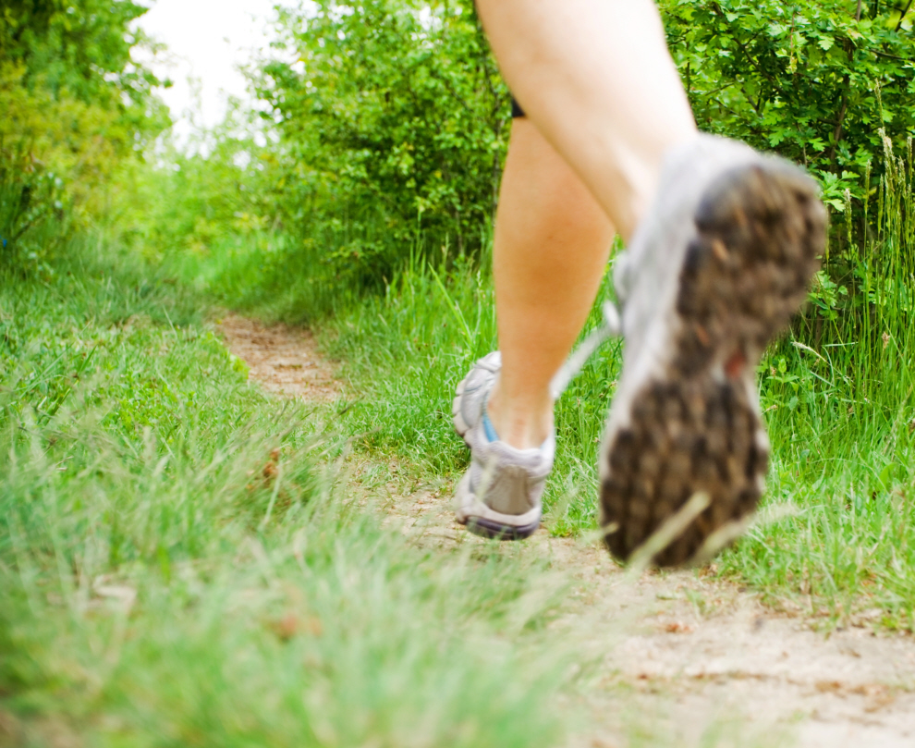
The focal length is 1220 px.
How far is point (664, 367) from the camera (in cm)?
71.5
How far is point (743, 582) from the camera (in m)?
0.965
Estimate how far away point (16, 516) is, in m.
0.793
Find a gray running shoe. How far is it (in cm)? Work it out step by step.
Location: (702, 343)
Edge pixels: (654, 561), (747, 147)
Apparent size = sqrt((747 - 654)^2 + (561 - 147)^2) = 424 px
Actual size ≈ 25.0 cm
Distance from the camera = focal length * actual size / apparent size = 1220 * 25.0 / 424 = 71.9 cm
